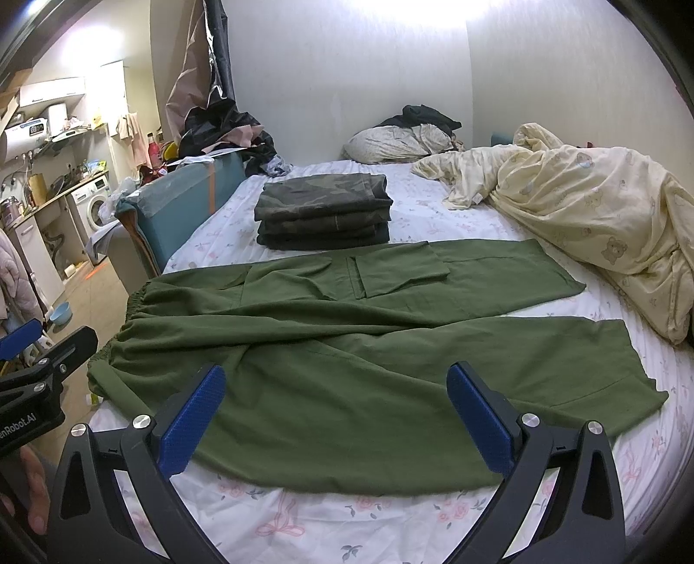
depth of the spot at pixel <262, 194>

About 588 mm from the camera.

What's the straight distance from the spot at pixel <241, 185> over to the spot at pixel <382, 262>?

Roughly 897 mm in a straight line.

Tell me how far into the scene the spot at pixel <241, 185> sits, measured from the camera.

1115 mm.

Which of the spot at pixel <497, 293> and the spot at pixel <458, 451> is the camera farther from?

That's the spot at pixel <497, 293>.

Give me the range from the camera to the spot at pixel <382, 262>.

Depth: 528 mm.

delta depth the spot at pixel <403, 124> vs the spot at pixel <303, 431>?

Roughly 1090 mm.

